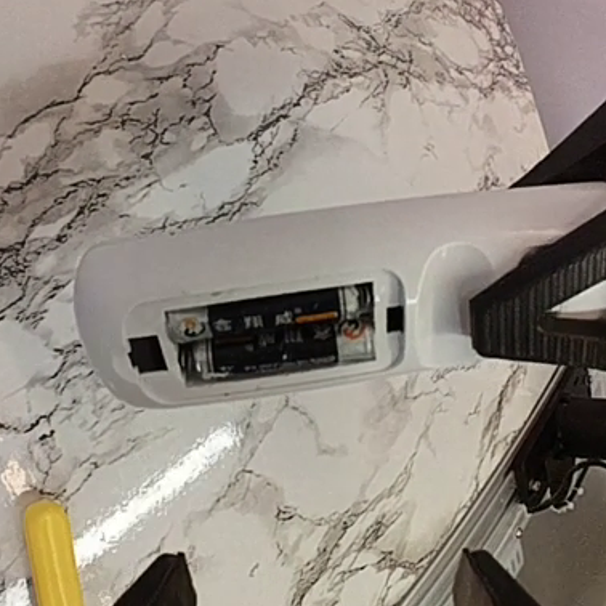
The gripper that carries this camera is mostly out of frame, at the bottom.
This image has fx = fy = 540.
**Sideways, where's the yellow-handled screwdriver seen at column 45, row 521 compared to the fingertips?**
left: 10.1 centimeters

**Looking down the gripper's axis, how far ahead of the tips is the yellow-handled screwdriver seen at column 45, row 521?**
5.9 centimeters

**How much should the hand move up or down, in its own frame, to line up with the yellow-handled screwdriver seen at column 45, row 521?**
down: 5.7 centimeters

